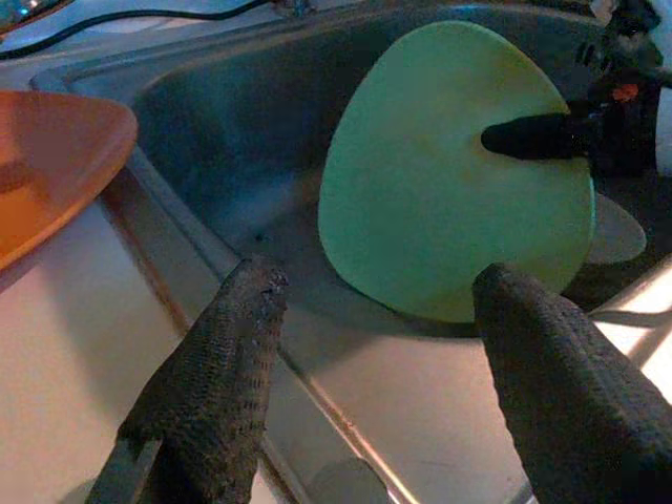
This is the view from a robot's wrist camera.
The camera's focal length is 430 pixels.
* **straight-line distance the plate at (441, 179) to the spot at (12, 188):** 27.1 cm
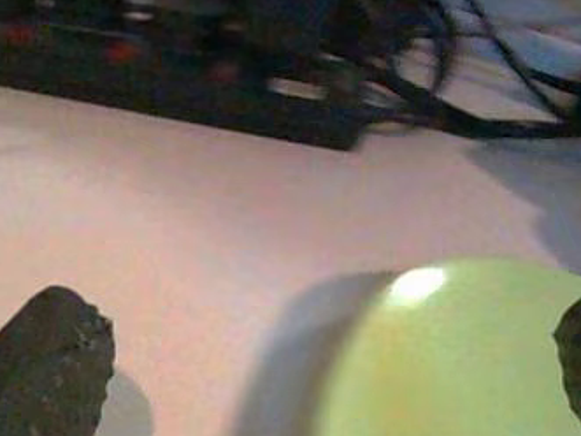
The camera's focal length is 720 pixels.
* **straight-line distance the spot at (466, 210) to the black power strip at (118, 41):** 19.0 cm
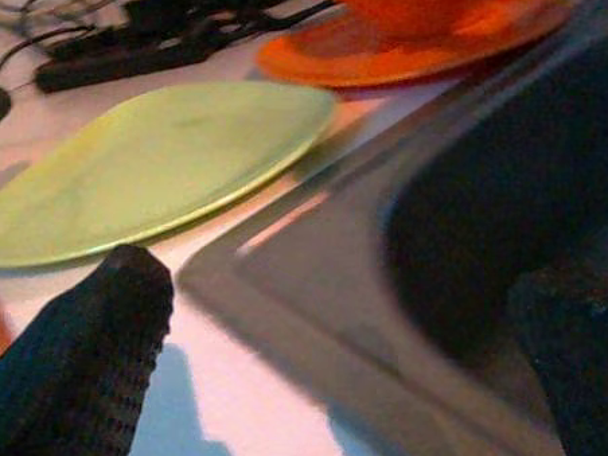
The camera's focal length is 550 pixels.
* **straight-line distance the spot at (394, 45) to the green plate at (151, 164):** 19.7 cm
